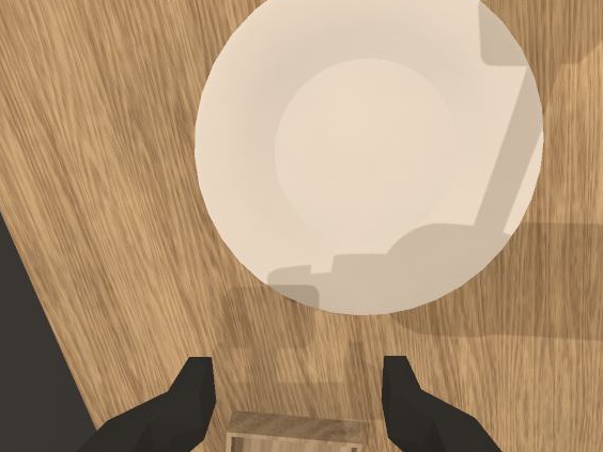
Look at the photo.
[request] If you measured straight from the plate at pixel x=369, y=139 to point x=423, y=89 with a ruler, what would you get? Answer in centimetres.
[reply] 3.8
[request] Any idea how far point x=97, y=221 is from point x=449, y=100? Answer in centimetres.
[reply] 21.1
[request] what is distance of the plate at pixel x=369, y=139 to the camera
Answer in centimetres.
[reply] 25.0
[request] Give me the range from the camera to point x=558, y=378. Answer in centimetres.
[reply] 29.6
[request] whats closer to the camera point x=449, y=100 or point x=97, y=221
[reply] point x=449, y=100
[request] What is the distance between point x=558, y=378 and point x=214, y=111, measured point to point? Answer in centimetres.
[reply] 27.8
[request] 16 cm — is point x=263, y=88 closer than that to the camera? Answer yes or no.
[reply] no
